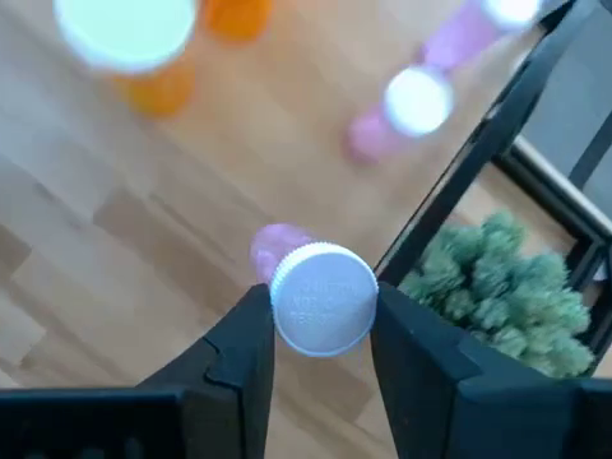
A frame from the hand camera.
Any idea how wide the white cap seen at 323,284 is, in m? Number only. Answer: 0.025
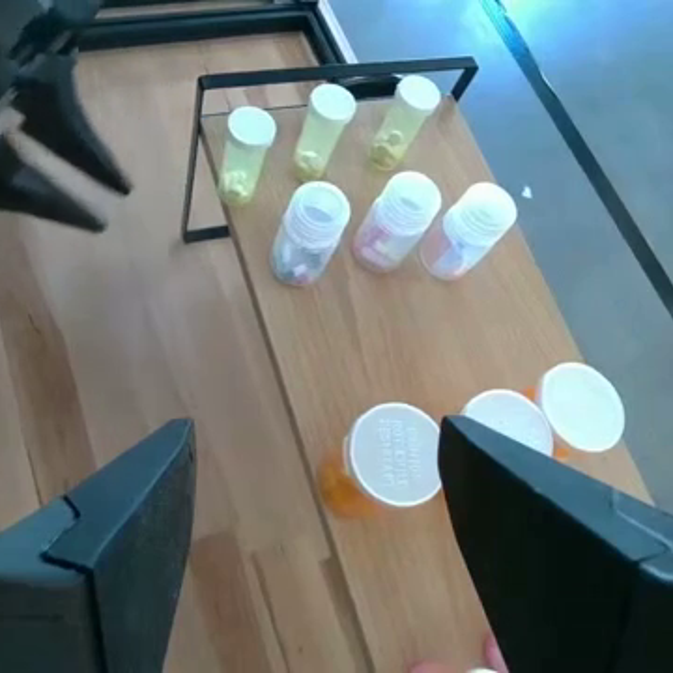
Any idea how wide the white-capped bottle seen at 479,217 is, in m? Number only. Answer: 0.032
